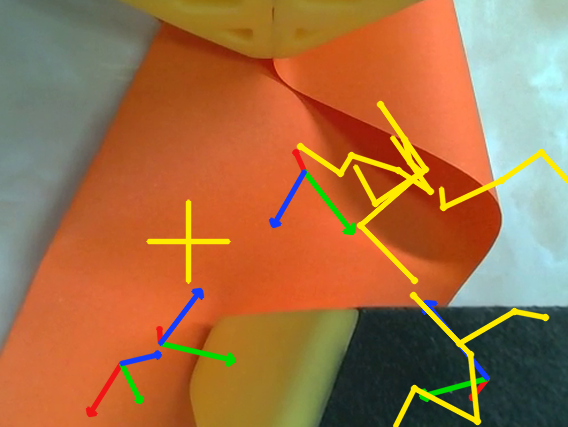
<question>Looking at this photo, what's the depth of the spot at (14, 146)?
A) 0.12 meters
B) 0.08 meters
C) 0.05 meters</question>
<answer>B</answer>
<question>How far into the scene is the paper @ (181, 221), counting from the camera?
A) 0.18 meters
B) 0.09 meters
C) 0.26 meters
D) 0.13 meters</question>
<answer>B</answer>
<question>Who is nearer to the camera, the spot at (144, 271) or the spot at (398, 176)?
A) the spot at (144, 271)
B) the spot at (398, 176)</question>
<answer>A</answer>
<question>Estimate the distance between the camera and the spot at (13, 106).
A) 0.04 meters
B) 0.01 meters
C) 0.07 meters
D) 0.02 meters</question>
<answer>C</answer>
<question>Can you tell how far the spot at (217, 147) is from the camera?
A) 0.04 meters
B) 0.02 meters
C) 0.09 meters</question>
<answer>C</answer>
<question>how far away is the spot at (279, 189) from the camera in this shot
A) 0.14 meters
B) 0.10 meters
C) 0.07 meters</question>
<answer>B</answer>
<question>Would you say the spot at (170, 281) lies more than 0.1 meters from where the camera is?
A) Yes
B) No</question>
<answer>B</answer>
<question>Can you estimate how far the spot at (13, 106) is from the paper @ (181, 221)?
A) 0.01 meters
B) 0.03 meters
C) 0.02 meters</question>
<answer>B</answer>
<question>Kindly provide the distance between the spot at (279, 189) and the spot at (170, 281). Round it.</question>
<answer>0.03 meters</answer>
